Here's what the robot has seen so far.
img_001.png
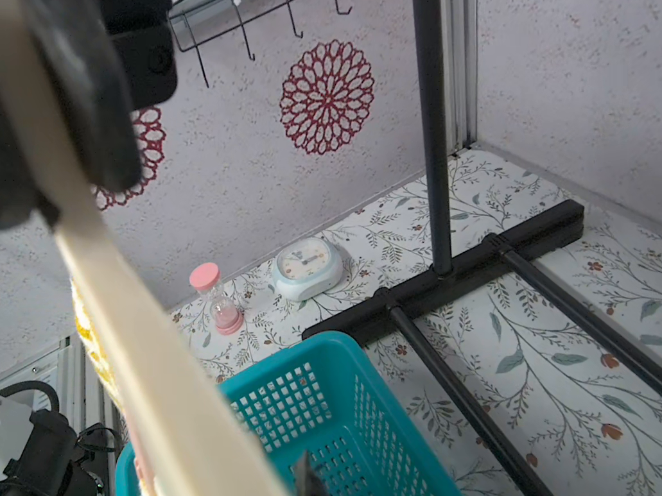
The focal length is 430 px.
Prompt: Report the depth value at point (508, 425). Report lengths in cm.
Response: 46.9 centimetres

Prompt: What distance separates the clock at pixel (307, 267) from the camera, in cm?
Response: 65.6 centimetres

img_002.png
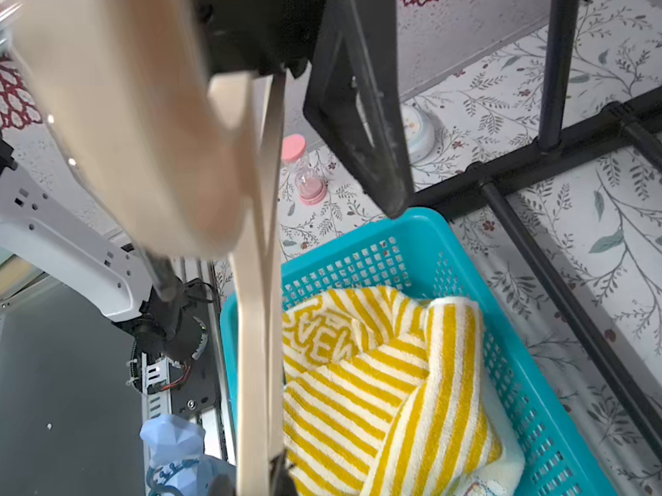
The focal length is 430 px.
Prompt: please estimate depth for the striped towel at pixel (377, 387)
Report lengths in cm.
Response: 41.4 centimetres

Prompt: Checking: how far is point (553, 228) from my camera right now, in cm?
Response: 55.3 centimetres

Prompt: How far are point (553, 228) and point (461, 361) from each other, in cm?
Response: 27.1 centimetres

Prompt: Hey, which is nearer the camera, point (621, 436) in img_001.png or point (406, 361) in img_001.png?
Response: point (621, 436) in img_001.png

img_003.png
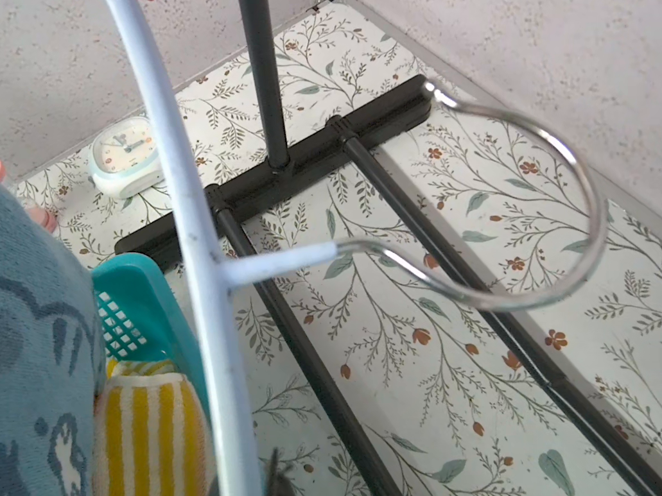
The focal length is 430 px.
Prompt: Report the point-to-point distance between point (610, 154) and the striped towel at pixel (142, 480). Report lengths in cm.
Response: 52.1 centimetres

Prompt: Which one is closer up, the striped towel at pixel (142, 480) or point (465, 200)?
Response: the striped towel at pixel (142, 480)

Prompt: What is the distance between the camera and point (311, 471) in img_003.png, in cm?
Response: 35.6 centimetres

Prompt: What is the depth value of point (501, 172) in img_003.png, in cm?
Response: 49.7 centimetres

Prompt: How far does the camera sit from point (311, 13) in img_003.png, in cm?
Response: 66.9 centimetres

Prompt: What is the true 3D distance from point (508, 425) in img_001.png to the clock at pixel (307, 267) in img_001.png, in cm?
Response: 31.6 centimetres

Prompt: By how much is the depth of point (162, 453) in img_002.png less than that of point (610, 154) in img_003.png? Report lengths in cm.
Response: 20.7 centimetres

